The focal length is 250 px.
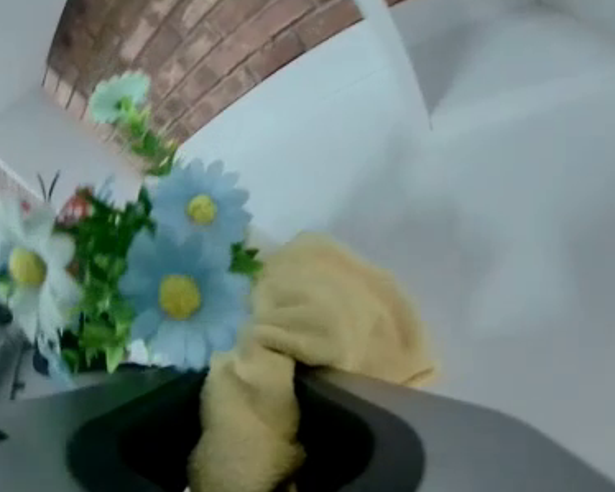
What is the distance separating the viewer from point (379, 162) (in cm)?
23.9

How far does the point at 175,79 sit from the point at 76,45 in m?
0.307

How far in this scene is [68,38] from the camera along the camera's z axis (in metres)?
0.320

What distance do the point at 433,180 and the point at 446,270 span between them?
0.079 m

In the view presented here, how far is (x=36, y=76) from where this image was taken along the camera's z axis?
1.037ft

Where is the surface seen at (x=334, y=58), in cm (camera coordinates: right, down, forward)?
(5.8, -30.1, 35.4)

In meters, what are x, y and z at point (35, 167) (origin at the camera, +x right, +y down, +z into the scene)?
(-0.637, -0.195, 0.353)

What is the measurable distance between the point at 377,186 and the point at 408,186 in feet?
0.093

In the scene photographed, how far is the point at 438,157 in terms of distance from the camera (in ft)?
0.666

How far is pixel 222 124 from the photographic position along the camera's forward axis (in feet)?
1.559

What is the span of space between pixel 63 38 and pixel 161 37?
316mm

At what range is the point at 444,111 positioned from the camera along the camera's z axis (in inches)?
8.59

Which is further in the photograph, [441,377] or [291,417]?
[441,377]

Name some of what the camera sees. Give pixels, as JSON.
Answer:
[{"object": "yellow cloth", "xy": [344, 306]}]

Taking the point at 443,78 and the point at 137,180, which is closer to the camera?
the point at 443,78

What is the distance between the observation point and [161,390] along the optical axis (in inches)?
2.49

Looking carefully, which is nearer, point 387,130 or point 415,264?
point 415,264

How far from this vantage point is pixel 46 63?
1.162 feet
